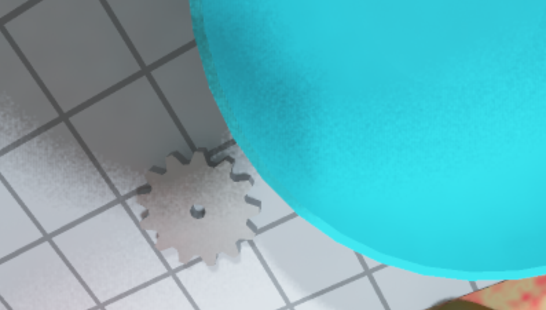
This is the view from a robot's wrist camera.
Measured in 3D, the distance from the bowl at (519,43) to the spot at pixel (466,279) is 9 cm.
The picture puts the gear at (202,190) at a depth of 20 cm.
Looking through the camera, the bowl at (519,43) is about 17 cm away.
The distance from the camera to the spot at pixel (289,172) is 14 cm.
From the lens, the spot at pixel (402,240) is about 14 cm away.
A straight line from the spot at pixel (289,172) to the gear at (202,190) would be 7 cm long.
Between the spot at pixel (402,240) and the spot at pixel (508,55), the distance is 8 cm.
